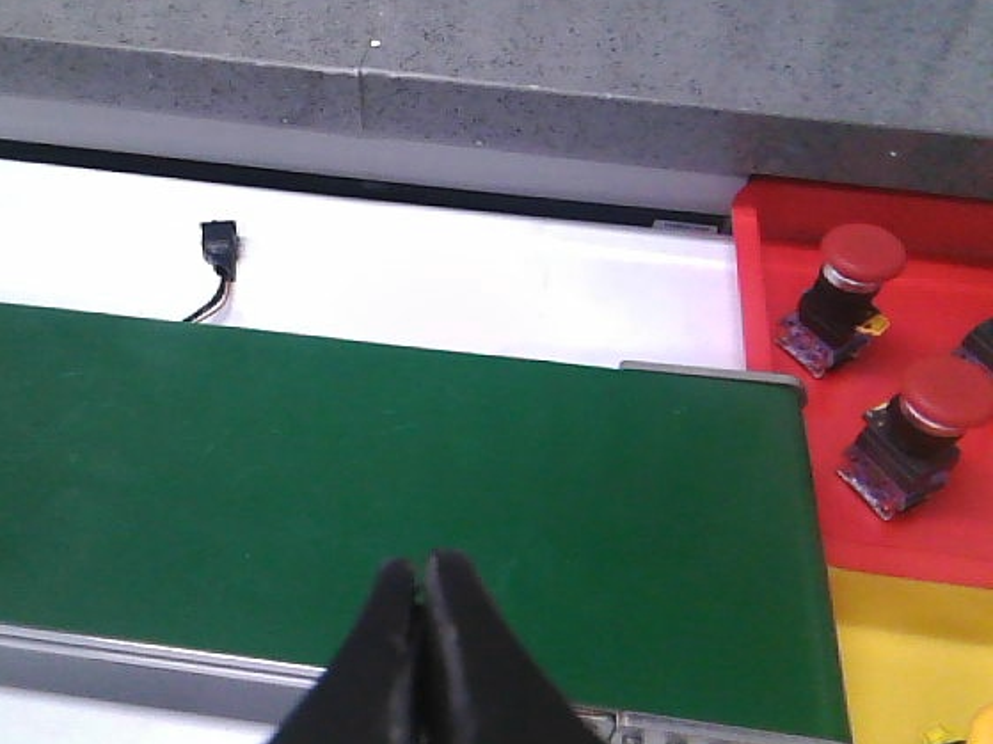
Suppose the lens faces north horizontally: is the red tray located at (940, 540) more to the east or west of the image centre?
east
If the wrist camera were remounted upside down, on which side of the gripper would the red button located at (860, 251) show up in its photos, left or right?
left
